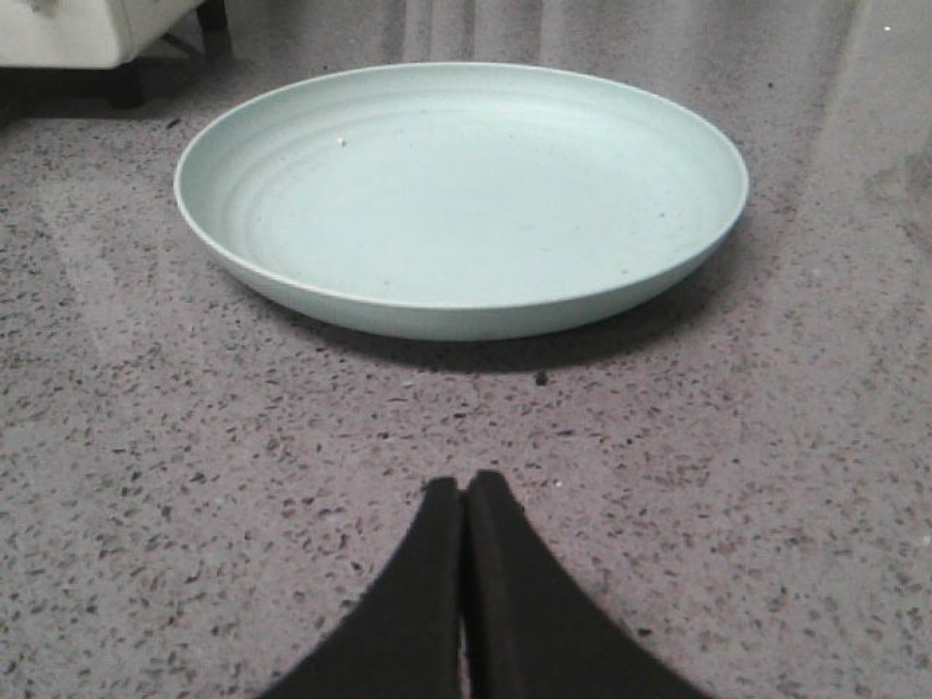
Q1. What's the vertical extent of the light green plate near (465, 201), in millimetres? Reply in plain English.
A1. It stands 28 mm high.

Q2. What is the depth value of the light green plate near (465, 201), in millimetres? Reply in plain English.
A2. It's about 278 mm away.

